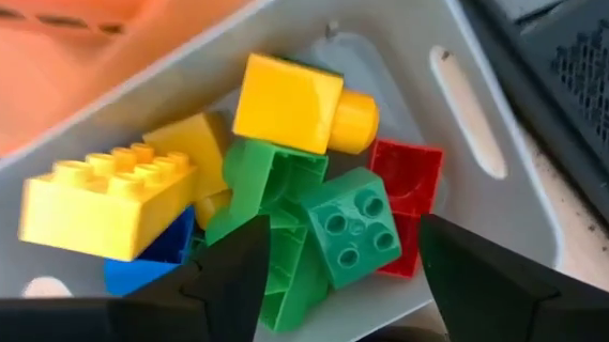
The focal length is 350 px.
**distance from camera to the surface at (8, 258) in cm? Roughly is fine.**
14cm.

**Next: the surface at (8, 11) or the surface at (208, 96), which is closer to the camera?**
The surface at (8, 11).

**Depth check: is the surface at (45, 22) in front of the surface at (153, 176) from the camera's point of view? Return a boolean.**
False

